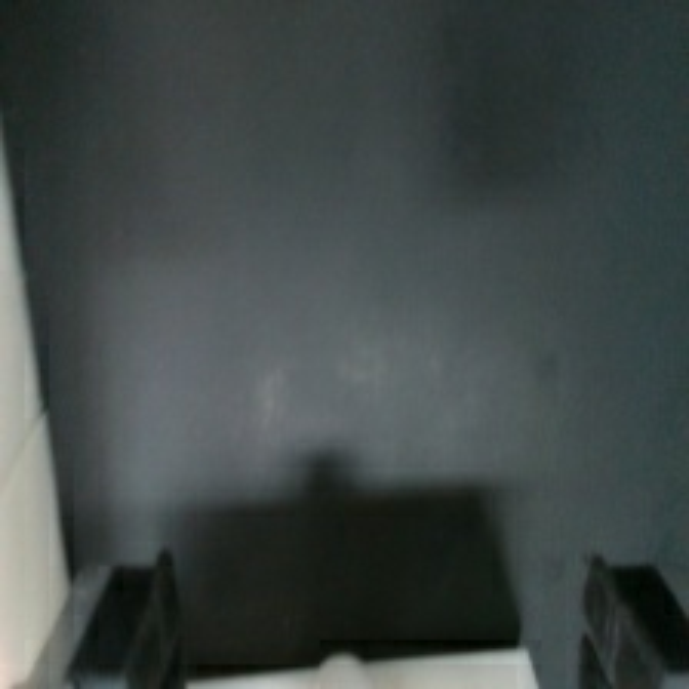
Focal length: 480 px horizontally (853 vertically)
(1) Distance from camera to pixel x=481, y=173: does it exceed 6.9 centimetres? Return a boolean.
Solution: true
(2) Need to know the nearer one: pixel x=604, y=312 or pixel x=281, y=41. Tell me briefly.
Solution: pixel x=281, y=41
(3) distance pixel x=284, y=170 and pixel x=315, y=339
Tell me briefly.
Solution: Around 2.4 centimetres.
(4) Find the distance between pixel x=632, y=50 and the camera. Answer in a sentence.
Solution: It's roughly 10.3 centimetres from the lens.
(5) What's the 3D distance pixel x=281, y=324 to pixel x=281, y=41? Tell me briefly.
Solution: Just about 3.5 centimetres.
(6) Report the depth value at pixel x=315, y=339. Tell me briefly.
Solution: Around 11.4 centimetres.
